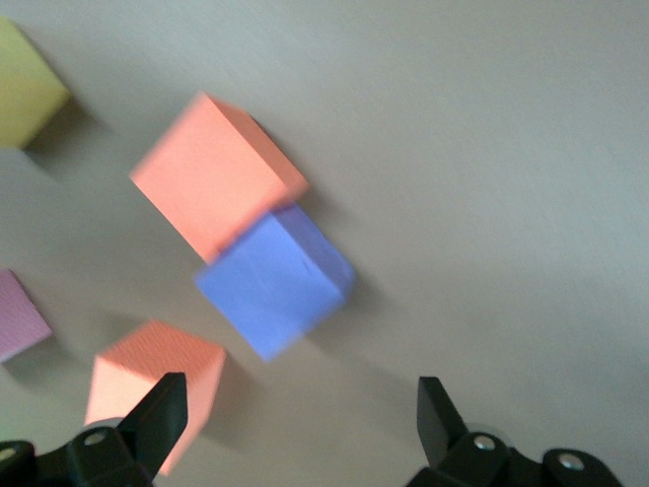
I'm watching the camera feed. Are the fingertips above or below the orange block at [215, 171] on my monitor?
below
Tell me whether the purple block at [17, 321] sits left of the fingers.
yes
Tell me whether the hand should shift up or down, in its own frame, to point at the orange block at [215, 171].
up
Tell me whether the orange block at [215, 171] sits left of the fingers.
yes
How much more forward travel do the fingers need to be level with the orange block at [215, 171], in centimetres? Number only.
4.4
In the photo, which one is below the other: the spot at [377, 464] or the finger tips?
the spot at [377, 464]
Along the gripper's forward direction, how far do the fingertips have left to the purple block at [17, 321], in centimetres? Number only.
12.5
